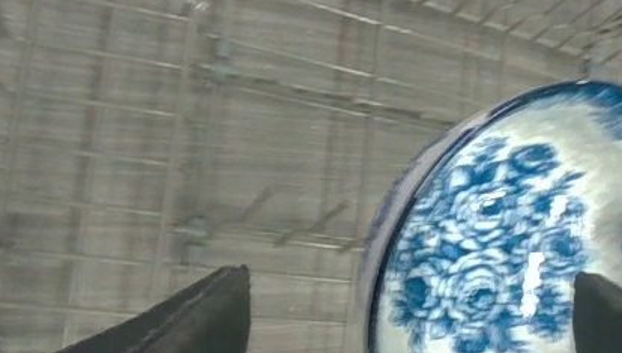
[request] Give me the range from the camera to point (149, 332). In millimeters, please.
[reply] 106
[request] Which is further into the scene, point (12, 77) or point (496, 269)?
[reply] point (12, 77)
[request] Depth estimate for point (371, 153), please. In millimeters, please.
[reply] 494
[request] How far is point (371, 153) located from point (8, 102) (millimeters)?
[reply] 237
[request] Find the distance between point (320, 193) and point (496, 269). In millimeters, please.
[reply] 280
[request] Tell me how far into the scene point (8, 102) sits, measured from the camera. In millimeters, please.
[reply] 418
[request] In this picture, how far from the camera is point (337, 281) (millimeters)?
[reply] 475
[request] Less than 200 mm between the lens and point (320, 193)? (Y/N)
[reply] N
